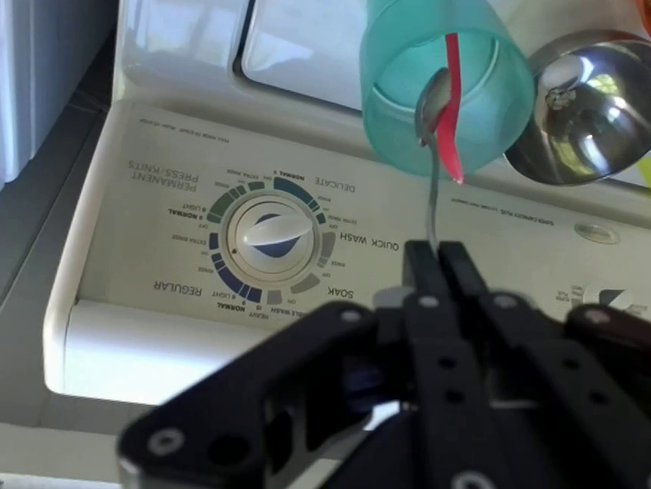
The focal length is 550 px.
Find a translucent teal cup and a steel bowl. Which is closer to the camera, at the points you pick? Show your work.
Translucent teal cup: at (426, 7), depth: about 28.1 cm
Steel bowl: at (607, 75), depth: about 39.3 cm
Comparison: 28.1 < 39.3
Closer to the camera: translucent teal cup
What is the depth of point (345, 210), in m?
0.424
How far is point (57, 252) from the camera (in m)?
0.701
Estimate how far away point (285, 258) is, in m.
0.398
